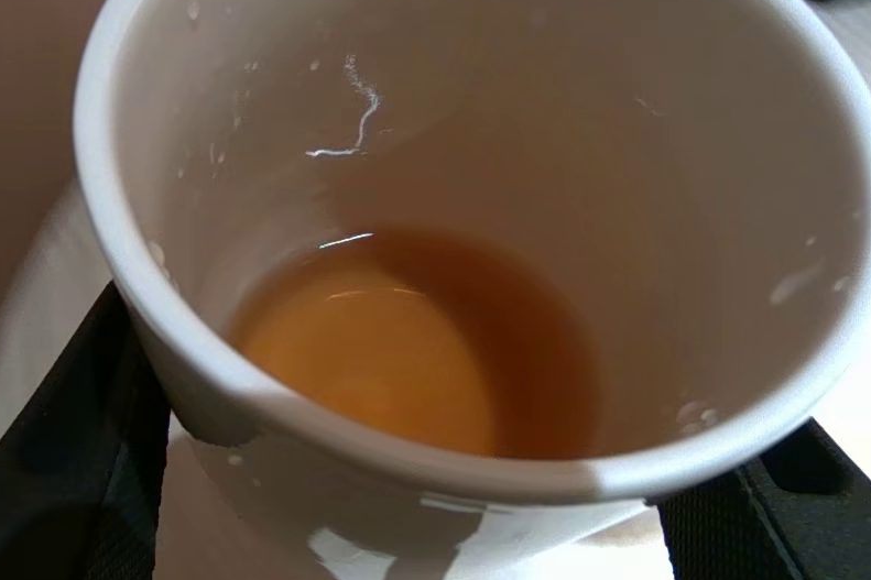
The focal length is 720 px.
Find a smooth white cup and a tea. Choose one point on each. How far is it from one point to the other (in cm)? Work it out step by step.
Smooth white cup: pixel (554, 24), depth ≈ 12.7 cm
Tea: pixel (446, 318), depth ≈ 17.0 cm
Difference in the image plane ≈ 5.4 cm
Depth difference = 17.0 - 12.7 = 4.3 cm
Total distance = sqrt(difference in the image plane^2 + depth difference^2) = sqrt(5.4^2 + 4.3^2) = 6.9 cm
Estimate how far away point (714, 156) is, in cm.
11.4
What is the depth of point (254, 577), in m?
0.242
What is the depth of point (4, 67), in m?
0.386
